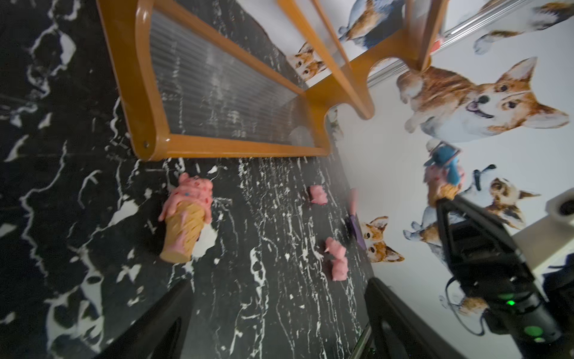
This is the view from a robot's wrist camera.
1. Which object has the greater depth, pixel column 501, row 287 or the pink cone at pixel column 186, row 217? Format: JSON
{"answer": "pixel column 501, row 287"}
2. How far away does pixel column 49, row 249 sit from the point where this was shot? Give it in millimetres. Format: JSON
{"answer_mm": 118}
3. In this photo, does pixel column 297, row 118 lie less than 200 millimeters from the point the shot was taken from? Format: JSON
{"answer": false}
